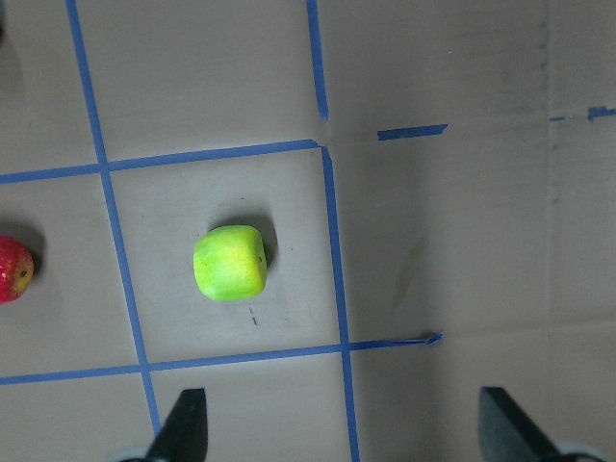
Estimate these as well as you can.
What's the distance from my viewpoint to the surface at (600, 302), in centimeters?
51.5 cm
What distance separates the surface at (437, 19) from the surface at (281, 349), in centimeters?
39.3 cm
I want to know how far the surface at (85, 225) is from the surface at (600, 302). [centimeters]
58.8 cm
